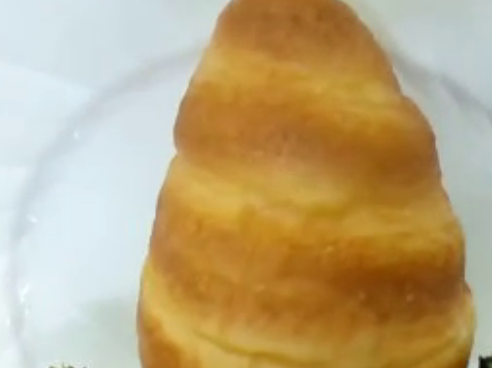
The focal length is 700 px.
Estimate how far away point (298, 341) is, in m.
0.12
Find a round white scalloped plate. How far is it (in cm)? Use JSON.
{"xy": [18, 195], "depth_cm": 16.1}
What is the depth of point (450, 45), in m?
0.13
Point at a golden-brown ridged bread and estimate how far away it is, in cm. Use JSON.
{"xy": [298, 252], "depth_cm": 11.7}
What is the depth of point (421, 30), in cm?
13.2
